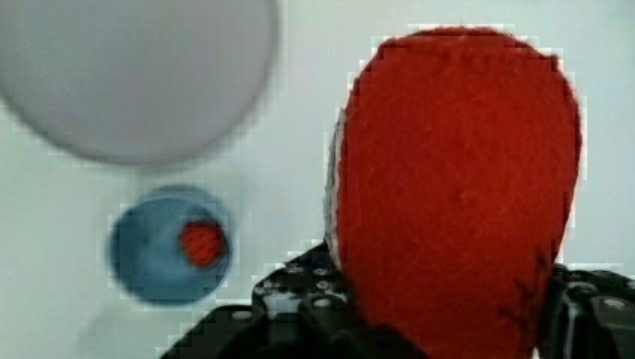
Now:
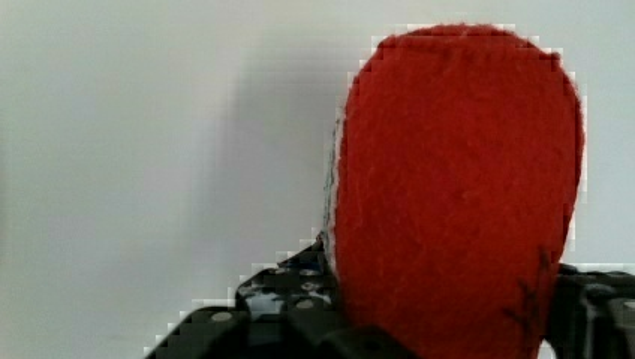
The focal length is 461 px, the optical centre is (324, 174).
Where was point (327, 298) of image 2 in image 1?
on the gripper
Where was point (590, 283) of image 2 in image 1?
on the gripper
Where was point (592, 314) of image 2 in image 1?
on the gripper
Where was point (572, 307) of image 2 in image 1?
on the gripper
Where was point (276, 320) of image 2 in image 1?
on the gripper
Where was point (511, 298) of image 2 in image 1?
moved
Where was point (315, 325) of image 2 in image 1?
on the gripper
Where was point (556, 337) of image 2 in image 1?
on the gripper
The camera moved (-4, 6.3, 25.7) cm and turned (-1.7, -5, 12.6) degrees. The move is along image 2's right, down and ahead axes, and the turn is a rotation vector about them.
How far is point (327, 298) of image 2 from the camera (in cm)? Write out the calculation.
Match in image 1: it moves with the camera, so can't triangulate
Depth by eye ≈ 11.4 cm
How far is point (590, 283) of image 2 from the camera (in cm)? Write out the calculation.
Match in image 1: it moves with the camera, so can't triangulate
Depth by eye ≈ 13.1 cm
